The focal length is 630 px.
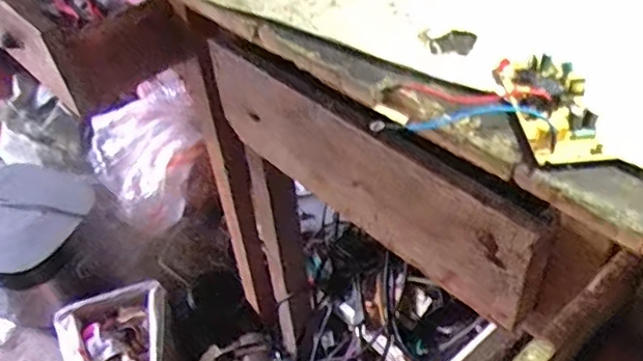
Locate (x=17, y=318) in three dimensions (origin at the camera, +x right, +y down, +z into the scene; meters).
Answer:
(-0.580, 0.264, 1.198)

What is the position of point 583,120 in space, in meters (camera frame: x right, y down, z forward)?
(0.165, -0.038, 0.396)

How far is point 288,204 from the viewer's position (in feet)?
3.193

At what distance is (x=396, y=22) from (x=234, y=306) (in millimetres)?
832

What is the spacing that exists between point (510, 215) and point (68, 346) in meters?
0.796

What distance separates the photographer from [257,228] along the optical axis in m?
1.080

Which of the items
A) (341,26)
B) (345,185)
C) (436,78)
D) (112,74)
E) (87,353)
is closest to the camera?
(436,78)

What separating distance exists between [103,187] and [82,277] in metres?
0.184

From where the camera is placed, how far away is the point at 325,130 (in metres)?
0.589

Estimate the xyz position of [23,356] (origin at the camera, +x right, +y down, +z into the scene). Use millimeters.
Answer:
(-566, 334, 1192)

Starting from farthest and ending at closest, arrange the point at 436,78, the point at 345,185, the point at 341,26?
1. the point at 345,185
2. the point at 341,26
3. the point at 436,78

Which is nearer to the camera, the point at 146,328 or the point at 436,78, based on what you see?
the point at 436,78

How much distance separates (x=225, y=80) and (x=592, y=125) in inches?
16.47

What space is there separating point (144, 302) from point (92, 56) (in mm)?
532

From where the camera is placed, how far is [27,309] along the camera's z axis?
1.184 meters

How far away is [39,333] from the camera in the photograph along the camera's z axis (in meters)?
1.204

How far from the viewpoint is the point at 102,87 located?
0.798 metres

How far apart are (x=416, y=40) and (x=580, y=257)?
8.24 inches

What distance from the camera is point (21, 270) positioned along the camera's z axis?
3.784 ft

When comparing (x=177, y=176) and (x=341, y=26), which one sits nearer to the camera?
(x=341, y=26)

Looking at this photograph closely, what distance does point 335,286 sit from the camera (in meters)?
1.028

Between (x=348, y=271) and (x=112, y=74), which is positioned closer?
(x=112, y=74)

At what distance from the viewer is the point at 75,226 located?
1189 mm
